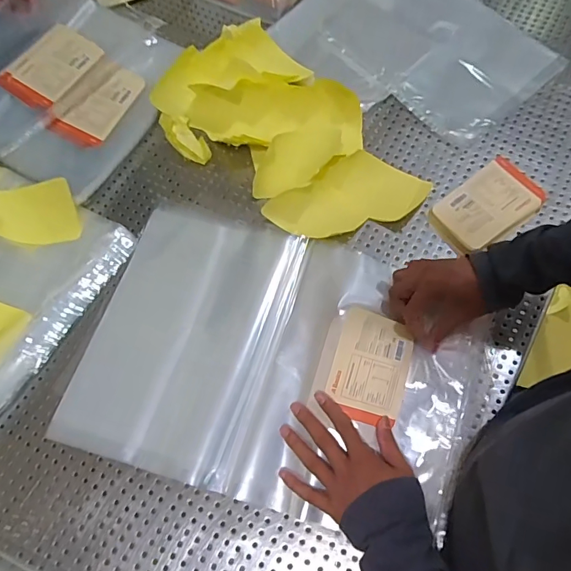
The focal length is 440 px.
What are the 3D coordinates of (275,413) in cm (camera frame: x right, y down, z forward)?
(-1.1, 14.5, 48.8)

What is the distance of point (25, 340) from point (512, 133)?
69.5 centimetres

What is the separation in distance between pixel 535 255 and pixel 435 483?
253 mm

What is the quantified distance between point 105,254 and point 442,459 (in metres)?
0.486

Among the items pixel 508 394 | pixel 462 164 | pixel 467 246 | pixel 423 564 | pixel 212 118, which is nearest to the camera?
pixel 423 564

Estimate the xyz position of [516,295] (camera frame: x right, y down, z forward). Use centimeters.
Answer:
(24.1, 1.1, 43.8)

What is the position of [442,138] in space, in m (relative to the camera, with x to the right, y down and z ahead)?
(0.225, -0.208, 0.627)

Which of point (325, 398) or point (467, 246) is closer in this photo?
point (325, 398)

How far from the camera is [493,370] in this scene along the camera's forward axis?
1.589 feet

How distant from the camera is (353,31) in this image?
0.714m

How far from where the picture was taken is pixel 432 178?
61.0 centimetres

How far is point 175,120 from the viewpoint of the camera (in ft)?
2.222

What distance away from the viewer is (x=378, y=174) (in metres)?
0.605

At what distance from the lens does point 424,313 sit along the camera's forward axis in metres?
0.487

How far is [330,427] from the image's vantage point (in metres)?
0.465

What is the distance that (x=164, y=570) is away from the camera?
449 millimetres

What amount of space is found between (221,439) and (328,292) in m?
0.212

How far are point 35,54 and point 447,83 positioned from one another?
61.3 cm

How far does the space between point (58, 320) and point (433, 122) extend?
57.1cm

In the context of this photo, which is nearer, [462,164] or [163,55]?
[462,164]

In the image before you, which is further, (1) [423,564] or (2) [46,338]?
(2) [46,338]

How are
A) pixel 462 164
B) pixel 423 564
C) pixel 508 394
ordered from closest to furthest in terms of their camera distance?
1. pixel 423 564
2. pixel 508 394
3. pixel 462 164

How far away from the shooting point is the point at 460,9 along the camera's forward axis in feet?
2.364
